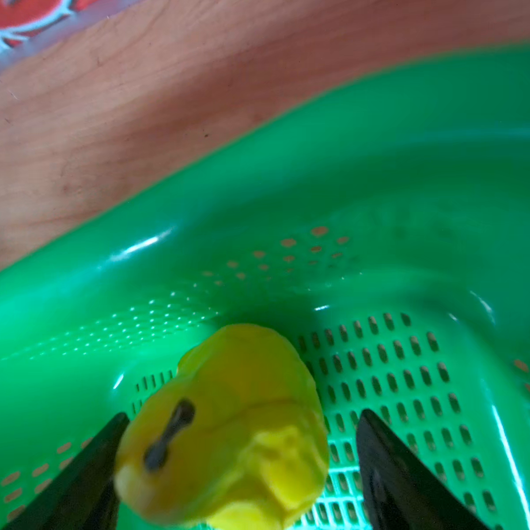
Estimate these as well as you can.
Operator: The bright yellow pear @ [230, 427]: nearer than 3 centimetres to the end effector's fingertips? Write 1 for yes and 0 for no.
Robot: 1
